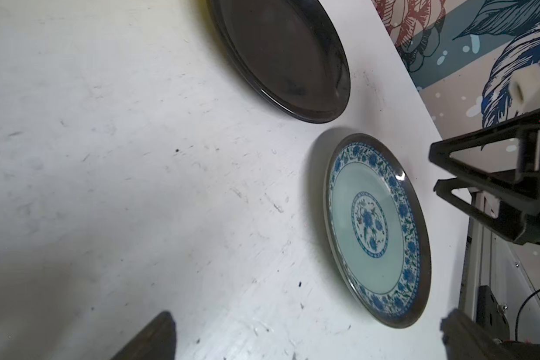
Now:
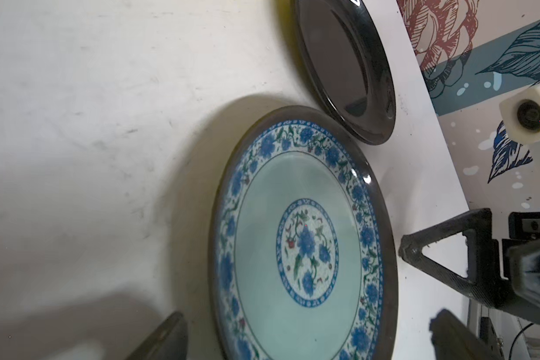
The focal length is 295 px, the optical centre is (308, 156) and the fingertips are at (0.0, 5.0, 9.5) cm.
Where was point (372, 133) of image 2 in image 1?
[319, 111]
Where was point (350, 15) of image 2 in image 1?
out of view
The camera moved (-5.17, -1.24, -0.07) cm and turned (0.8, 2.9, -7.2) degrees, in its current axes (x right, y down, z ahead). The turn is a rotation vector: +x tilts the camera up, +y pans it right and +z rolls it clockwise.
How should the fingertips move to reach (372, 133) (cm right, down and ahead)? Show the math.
Same point in image 1: (319, 111)
Lens distortion: small
Without the rotation = (319, 111) rotated by (-0.8, -2.9, 7.2) degrees = (309, 116)
Disparity in x = 309 − 372 = -63 px
Pixels from centre = 309 − 308 = 1 px
Depth = (focal length × move right − pixels from centre × move ahead) / disparity = (295 × (-5.17) − 1 × (-0.07)) / (-63) = (-1525.15 − (-0.07)) / (-63) = -1525.08 / (-63) = 24.2 cm
Right of the camera ≈ 5.3 cm
Down from the camera ≈ -1.7 cm
Offset = (right, down, depth) − fingertips = (5.3, -1.7, 24.2) − (0.0, 5.0, 9.5) = (5.3, -6.7, 14.7) cm
If I closed now, would that point be between the fingertips? no
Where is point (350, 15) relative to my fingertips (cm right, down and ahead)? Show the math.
Same point in image 1: out of view, so can't triangulate
Estimated depth ≈ 27.2 cm
Right of the camera ≈ 3.9 cm
Down from the camera ≈ -12.2 cm
Offset = (right, down, depth) − fingertips = (3.9, -12.2, 27.2) − (0.0, 5.0, 9.5) = (3.9, -17.2, 17.7) cm
If I closed now, would that point be between the fingertips? no
